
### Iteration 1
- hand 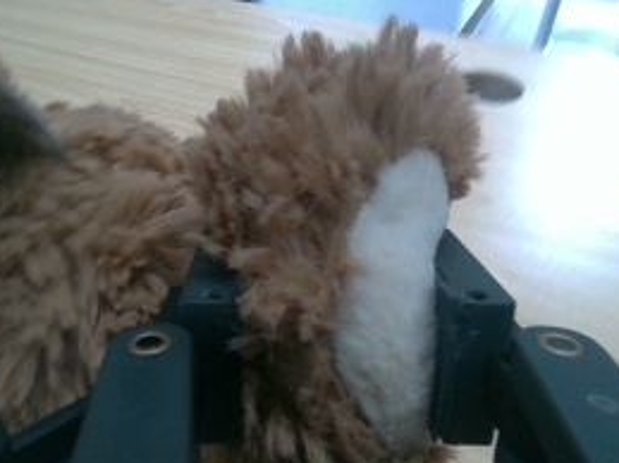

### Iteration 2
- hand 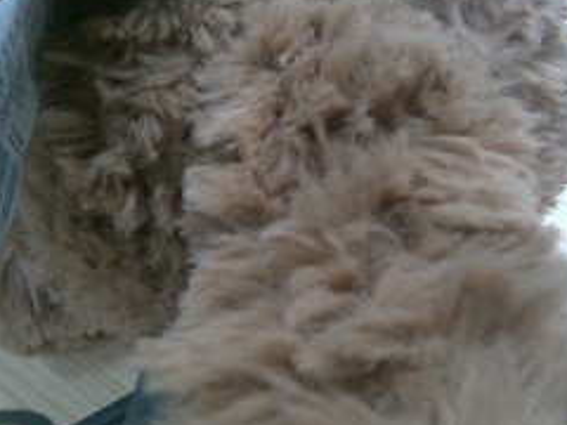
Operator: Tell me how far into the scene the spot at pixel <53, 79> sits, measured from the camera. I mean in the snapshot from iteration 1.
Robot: 15.1 in.
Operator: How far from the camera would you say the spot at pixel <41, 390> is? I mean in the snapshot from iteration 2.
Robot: 5.7 in.
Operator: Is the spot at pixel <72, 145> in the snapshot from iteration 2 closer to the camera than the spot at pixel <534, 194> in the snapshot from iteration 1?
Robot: Yep.
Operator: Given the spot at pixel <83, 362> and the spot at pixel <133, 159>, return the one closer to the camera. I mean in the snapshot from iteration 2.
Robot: The spot at pixel <133, 159>.
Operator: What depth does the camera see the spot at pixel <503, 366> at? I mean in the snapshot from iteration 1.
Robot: 2.9 in.
